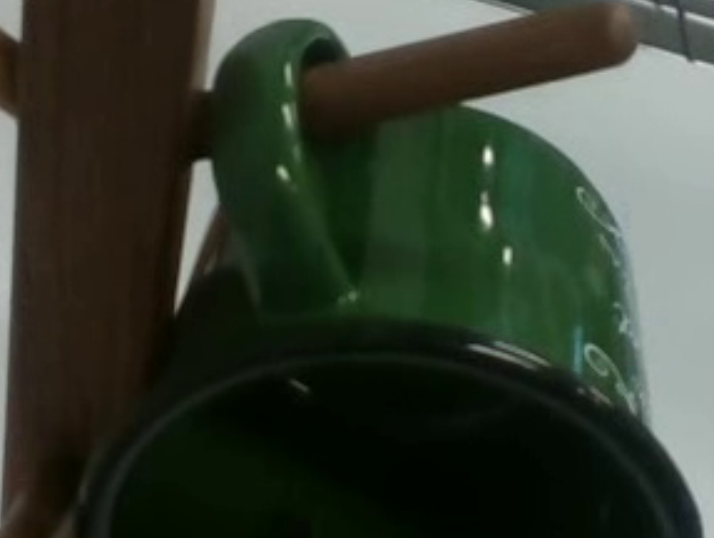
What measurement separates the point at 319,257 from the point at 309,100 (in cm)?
2.2

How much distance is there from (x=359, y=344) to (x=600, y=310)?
0.149 feet

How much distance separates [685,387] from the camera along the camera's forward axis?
58.8 cm

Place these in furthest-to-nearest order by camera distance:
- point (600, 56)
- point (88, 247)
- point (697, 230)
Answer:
1. point (697, 230)
2. point (88, 247)
3. point (600, 56)

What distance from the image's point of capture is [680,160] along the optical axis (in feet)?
2.28

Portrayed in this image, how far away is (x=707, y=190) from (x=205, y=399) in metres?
0.52

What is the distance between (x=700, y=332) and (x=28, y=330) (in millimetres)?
428

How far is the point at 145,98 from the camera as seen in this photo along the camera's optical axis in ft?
0.66

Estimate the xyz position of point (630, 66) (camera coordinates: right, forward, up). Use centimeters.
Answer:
(13.6, 74.3, 10.1)

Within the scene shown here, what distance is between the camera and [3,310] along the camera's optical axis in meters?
0.56

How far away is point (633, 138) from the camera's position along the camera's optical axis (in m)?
0.70

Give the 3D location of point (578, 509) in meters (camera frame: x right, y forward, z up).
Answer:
(0.036, 0.243, -0.039)

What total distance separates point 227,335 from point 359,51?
0.52m

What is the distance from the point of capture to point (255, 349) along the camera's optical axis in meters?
0.20

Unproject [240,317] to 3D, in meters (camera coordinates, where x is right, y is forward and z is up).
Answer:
(-0.016, 0.210, -0.007)

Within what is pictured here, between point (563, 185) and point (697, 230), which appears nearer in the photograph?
point (563, 185)

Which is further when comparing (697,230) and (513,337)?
(697,230)

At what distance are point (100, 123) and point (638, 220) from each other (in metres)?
0.48

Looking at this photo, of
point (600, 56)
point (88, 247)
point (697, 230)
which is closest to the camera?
point (600, 56)

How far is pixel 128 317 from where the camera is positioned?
0.23m

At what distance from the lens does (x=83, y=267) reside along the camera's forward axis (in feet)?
0.72

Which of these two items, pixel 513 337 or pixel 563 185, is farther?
pixel 563 185

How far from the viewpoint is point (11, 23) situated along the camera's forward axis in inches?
26.66
